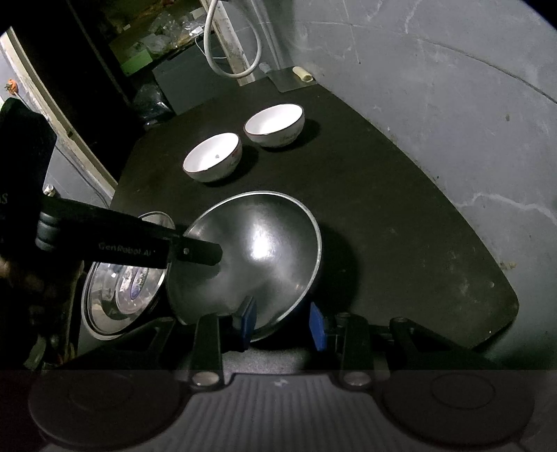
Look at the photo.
viewer distance to the surface at x=104, y=175 - 35.7 inches
camera range to the surface at x=210, y=123 - 19.2 inches
more distant of the surface at x=79, y=169 / the surface at x=153, y=175 - The surface at x=79, y=169
the surface at x=441, y=152 distance to camera - 8.1 inches
